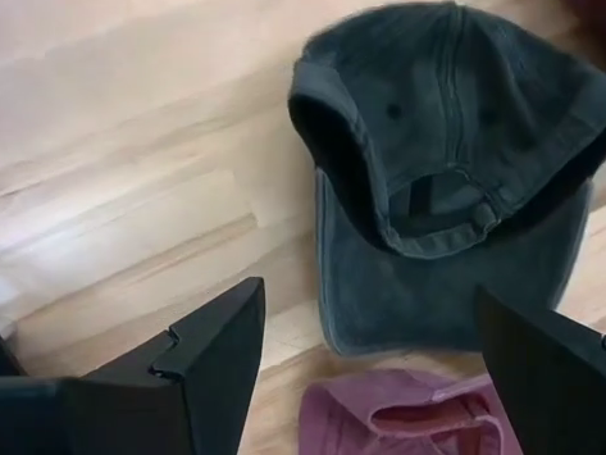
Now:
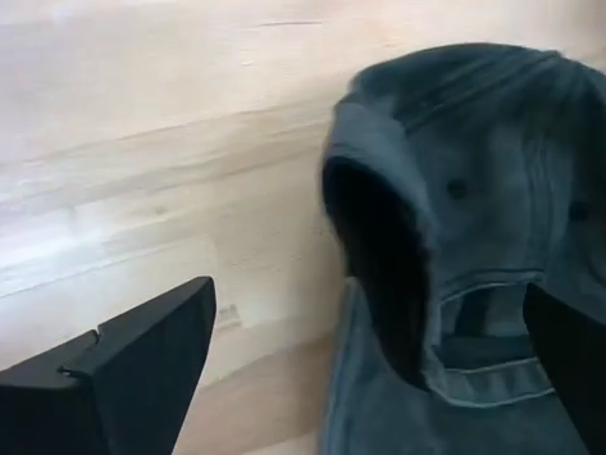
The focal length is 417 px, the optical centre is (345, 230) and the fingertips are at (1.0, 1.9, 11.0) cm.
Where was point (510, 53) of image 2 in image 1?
[416, 6]
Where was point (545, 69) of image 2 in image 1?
[441, 15]
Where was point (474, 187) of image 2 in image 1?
[405, 108]
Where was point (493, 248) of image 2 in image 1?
[423, 148]
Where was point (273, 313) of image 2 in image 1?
[278, 215]
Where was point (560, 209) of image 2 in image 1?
[469, 115]
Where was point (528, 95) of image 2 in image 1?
[434, 36]
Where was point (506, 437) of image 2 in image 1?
[451, 279]
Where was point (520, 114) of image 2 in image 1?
[431, 50]
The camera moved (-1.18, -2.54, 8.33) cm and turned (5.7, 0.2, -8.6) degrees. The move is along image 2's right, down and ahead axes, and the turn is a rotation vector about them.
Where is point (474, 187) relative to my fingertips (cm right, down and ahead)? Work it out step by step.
Same point in image 1: (405, 108)
Lens distortion: small
With the camera's turn undone = (405, 108) rotated by (-5.7, -0.2, 8.6) degrees = (416, 162)
Parallax in x = 416 - 474 = -58 px
Pixels from centre = 416 - 345 = 71 px
Depth = (focal length × move right - pixels from centre × move ahead) / parallax = (417 × (-1.18) - 71 × 8.33) / (-58) = (-492.06 - 591.43) / (-58) = -1083.49 / (-58) = 18.7 cm
Right of the camera = (x - centre x) × depth / focal length = (474 - 345) × 18.7 / 417 = 5.8 cm
Down from the camera = (y - centre y) × depth / focal length = (187 - 230) × 18.7 / 417 = -1.9 cm
Offset = (right, down, depth) - fingertips = (5.8, -1.9, 18.7) - (1.0, 1.9, 11.0) = (4.8, -3.8, 7.7) cm
If I closed now, would that point be between the fingertips? no
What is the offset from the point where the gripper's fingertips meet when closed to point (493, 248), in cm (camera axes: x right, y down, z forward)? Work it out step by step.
Same point in image 1: (423, 148)
Lens distortion: small
With the camera's turn undone = (423, 148) rotated by (-5.7, -0.2, 8.6) degrees = (429, 203)
Parallax in x = 429 - 493 = -64 px
Pixels from centre = 429 - 345 = 84 px
Depth = (focal length × move right - pixels from centre × move ahead) / parallax = (417 × (-1.18) - 84 × 8.33) / (-64) = (-492.06 - 699.72) / (-64) = -1191.78 / (-64) = 18.6 cm
Right of the camera = (x - centre x) × depth / focal length = (493 - 345) × 18.6 / 417 = 6.6 cm
Down from the camera = (y - centre y) × depth / focal length = (248 - 230) × 18.6 / 417 = 0.8 cm
Offset = (right, down, depth) - fingertips = (6.6, 0.8, 18.6) - (1.0, 1.9, 11.0) = (5.6, -1.1, 7.6) cm
If I closed now, would that point be between the fingertips? no
